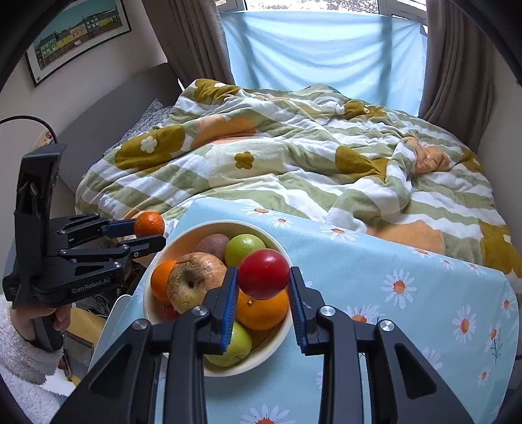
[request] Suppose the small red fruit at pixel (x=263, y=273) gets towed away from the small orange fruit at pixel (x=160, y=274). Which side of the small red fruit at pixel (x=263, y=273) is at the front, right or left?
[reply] right
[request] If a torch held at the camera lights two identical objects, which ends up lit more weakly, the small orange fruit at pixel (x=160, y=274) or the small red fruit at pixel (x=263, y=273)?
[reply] the small orange fruit
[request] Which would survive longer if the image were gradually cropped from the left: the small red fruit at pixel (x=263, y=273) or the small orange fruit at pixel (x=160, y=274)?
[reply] the small red fruit
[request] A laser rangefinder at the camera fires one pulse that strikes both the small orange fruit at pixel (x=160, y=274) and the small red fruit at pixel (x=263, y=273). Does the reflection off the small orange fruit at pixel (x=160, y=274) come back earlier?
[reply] no
